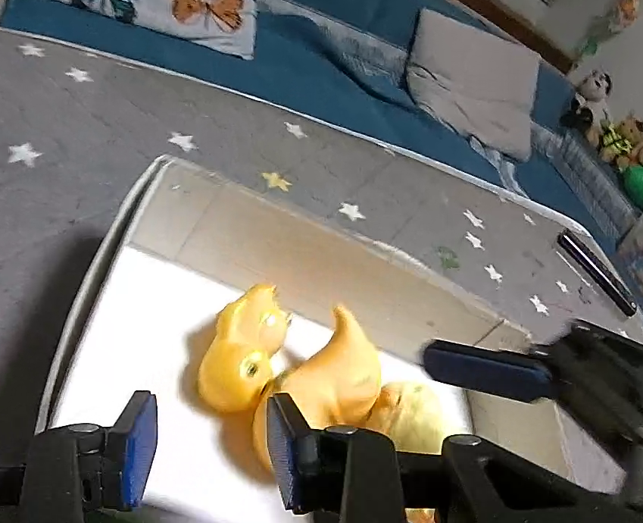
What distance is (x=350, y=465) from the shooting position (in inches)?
3.67

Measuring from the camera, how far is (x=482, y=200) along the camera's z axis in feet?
2.319

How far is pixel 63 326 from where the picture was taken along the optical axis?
0.267 m

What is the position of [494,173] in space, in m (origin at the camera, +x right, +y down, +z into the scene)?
(0.604, -0.297, 1.871)

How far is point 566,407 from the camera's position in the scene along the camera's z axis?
0.200 m

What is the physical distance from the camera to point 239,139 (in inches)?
19.22

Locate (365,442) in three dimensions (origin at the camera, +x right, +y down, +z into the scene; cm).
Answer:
(0.9, 3.4, 10.3)

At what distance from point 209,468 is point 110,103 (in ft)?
1.021

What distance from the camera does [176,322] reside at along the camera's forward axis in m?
0.305

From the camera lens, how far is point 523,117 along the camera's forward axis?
7.044 ft

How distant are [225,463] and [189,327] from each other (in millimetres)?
83

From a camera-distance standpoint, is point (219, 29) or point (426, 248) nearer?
point (426, 248)

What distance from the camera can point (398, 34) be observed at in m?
1.973

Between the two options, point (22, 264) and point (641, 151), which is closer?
point (22, 264)

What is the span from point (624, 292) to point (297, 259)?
0.644 metres

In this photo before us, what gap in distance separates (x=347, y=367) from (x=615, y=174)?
2.376m

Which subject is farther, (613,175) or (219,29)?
(613,175)

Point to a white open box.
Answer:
(88, 283)
